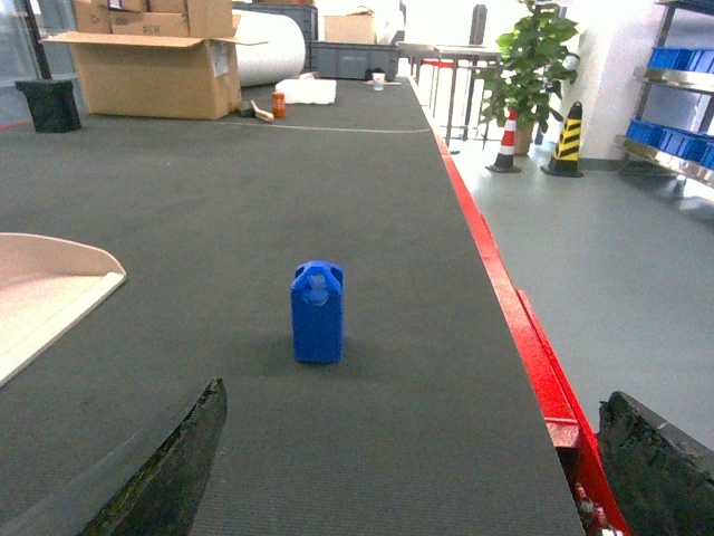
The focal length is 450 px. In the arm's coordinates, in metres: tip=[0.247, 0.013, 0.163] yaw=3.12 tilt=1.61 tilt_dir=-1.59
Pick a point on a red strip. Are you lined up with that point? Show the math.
Red strip: at (524, 323)
Spot straight below the gripper: below the image
Offset right in the image ≈ 0.173 m
Offset up in the image ≈ 0.340 m
Image right, in the arm's axes = (cos(yaw), sin(yaw)) = (cos(3.12), sin(3.12)) = (-1.000, 0.022)
Image up, in the arm's axes = (-sin(yaw), cos(yaw)) = (-0.022, -1.000)
Move = offset right × image right + offset up × image up = 0.173 × (-1.000, 0.022) + 0.340 × (-0.022, -1.000) = (-0.180, -0.336) m
Target = tip + move = (0.247, 0.013) + (-0.180, -0.336) = (0.067, -0.323) m
Distance to move = √((-0.180)² + (-0.336)²) = 0.381 m
Lined up (within 0.02 m)? 0.381 ≥ 0.02, so no
